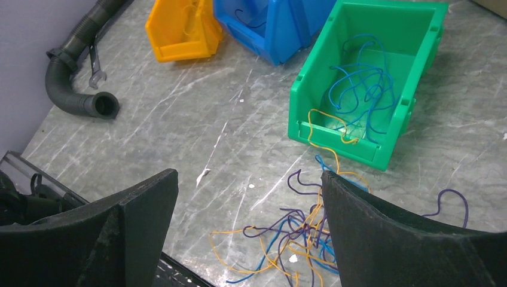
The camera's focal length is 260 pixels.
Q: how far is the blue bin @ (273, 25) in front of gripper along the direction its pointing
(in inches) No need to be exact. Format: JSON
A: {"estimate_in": 10}
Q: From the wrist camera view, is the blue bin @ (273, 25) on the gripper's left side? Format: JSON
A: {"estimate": false}
